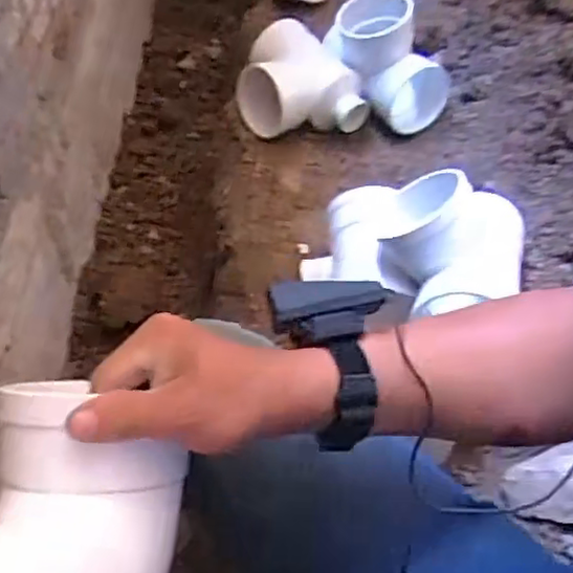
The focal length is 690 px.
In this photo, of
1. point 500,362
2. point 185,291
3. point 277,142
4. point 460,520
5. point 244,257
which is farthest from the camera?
point 185,291

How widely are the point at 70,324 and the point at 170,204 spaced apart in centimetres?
37.1

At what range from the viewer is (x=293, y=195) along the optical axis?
42.22 inches

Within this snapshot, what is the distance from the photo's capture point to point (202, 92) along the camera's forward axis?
1597 millimetres

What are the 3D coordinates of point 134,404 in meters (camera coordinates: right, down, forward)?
(-0.080, 0.062, 0.360)

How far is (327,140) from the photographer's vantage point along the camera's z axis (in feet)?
3.836

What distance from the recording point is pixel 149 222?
4.567ft

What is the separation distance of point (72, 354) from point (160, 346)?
85.6 centimetres

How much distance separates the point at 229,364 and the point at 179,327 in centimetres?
3.6

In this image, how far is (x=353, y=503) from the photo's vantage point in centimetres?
52.6

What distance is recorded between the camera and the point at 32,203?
3.342 feet

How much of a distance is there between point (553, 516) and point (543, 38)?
75.5 cm

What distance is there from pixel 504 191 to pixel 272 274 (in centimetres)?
35.8

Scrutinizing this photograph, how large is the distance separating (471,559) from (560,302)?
197 mm

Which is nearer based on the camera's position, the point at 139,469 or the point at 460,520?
the point at 139,469

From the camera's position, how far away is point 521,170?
1.038m

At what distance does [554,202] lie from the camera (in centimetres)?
98.3

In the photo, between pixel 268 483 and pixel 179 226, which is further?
pixel 179 226

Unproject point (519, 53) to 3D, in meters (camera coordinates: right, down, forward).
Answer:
(0.376, -0.379, 1.166)

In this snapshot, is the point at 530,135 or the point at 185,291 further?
the point at 185,291

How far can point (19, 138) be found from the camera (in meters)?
0.980

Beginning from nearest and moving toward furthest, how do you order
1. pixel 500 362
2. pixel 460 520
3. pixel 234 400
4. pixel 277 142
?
pixel 234 400, pixel 500 362, pixel 460 520, pixel 277 142

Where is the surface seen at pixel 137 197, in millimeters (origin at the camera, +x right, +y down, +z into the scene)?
(-315, -188, 1440)
